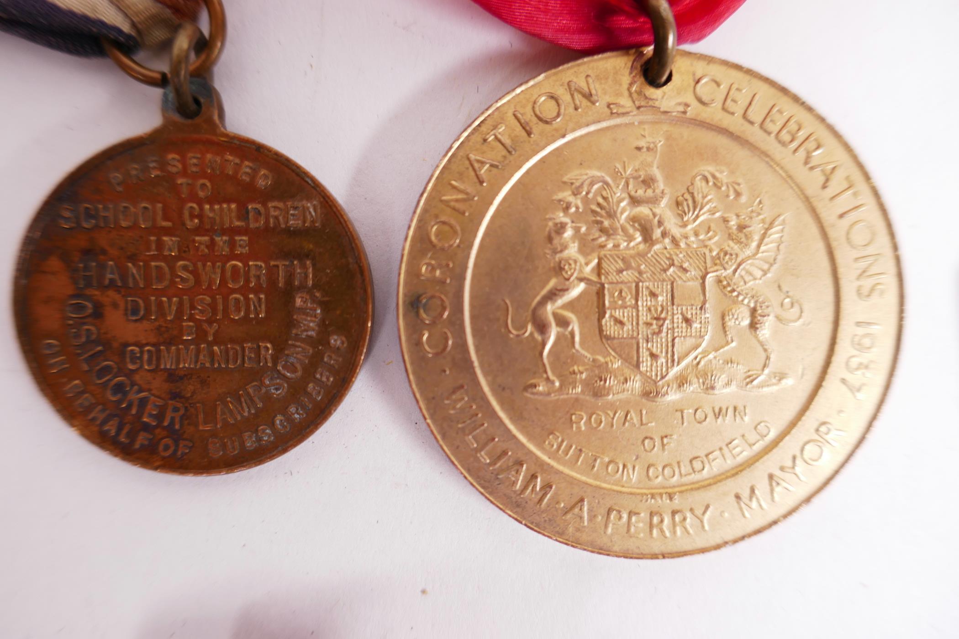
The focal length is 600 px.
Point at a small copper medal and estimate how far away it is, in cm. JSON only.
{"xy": [193, 297], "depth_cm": 4.5}
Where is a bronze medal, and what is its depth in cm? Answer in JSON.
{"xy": [651, 306], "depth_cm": 4.5}
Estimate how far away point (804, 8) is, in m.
0.048
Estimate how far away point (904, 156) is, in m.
0.050
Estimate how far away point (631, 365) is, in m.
0.045
